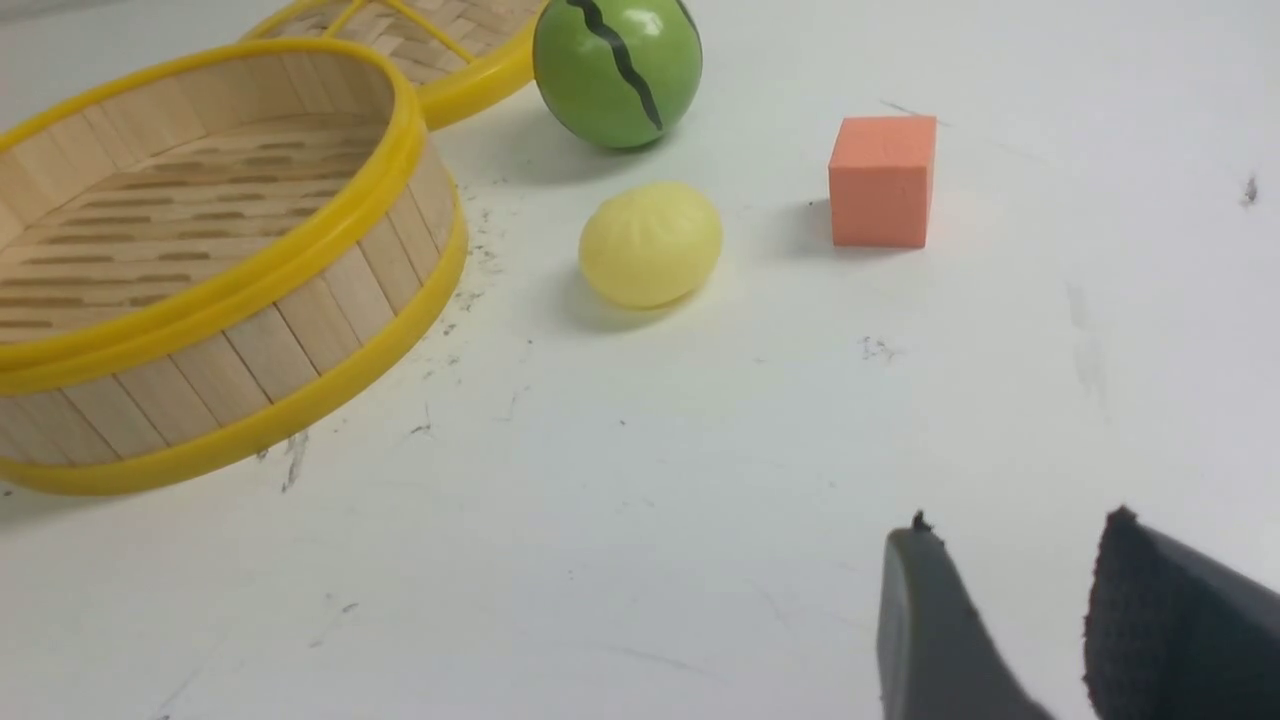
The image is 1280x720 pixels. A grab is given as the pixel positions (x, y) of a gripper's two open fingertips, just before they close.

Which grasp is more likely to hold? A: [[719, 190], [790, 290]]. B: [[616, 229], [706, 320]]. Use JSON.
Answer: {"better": "B", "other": "slips"}

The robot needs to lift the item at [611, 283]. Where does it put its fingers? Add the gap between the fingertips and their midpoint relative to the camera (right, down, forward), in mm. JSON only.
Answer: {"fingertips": [[570, 306], [749, 243]], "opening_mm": 70, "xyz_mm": [0, -37, 332]}

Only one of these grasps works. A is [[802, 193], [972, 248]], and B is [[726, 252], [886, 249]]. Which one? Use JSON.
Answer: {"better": "A", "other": "finger_hits_object"}

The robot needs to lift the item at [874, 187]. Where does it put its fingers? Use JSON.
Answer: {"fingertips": [[808, 211], [970, 211]]}

